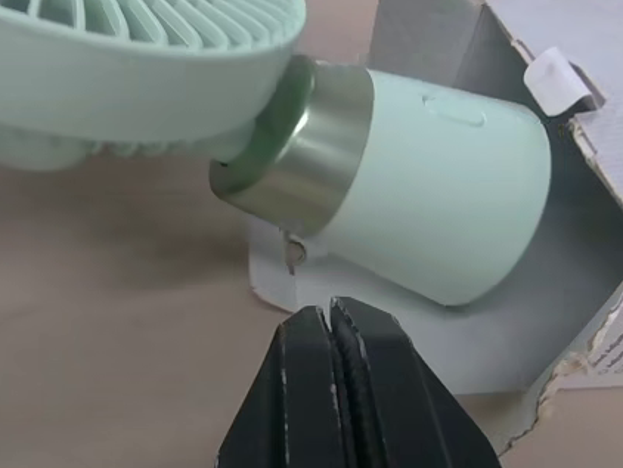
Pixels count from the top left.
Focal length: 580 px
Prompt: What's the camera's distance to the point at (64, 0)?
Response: 11.6 cm

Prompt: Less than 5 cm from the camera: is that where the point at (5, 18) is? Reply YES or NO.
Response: NO

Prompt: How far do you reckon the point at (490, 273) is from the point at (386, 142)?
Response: 6.3 cm

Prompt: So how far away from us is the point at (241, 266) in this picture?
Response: 24.2 cm

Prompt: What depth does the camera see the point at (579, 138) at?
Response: 18.9 cm

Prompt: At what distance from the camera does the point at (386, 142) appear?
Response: 17.6 cm

